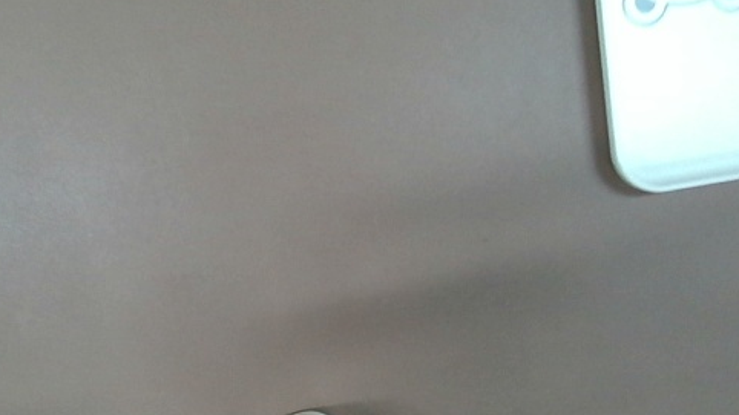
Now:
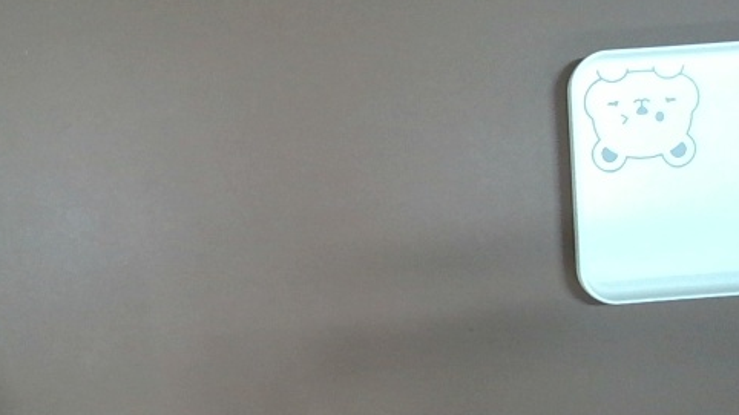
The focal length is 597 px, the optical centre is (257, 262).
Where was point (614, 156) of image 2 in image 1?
[650, 5]
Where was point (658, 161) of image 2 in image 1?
[707, 6]
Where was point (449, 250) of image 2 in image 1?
[452, 143]
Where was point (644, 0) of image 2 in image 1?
out of view
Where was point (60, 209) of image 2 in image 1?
out of view
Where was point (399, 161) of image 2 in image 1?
[380, 36]
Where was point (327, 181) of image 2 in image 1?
[292, 70]
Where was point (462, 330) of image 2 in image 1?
[474, 241]
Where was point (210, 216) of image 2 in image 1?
[151, 128]
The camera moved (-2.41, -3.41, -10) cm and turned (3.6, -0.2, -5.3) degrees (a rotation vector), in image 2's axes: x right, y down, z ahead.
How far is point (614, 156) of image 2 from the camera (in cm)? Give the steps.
In image 1: (650, 5)
Lens distortion: small
Without the rotation = (650, 5) rotated by (-3.6, 0.2, 5.3) degrees = (664, 84)
Shift in y = 84 - 156 = -72 px
Pixels from centre = 84 - 262 = -178 px
Depth = (focal length × move down - pixels from centre × move ahead) / shift = (597 × (-3.41) - (-178) × (-10)) / (-72) = (-2035.77 - 1780) / (-72) = -3815.77 / (-72) = 53.0 cm
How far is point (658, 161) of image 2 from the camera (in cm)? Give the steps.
In image 1: (707, 6)
Lens distortion: small
Without the rotation = (707, 6) rotated by (-3.6, 0.2, 5.3) degrees = (720, 90)
Shift in y = 90 - 161 = -71 px
Pixels from centre = 90 - 262 = -172 px
Depth = (focal length × move down - pixels from centre × move ahead) / shift = (597 × (-3.41) - (-172) × (-10)) / (-71) = (-2035.77 - 1720) / (-71) = -3755.77 / (-71) = 52.9 cm
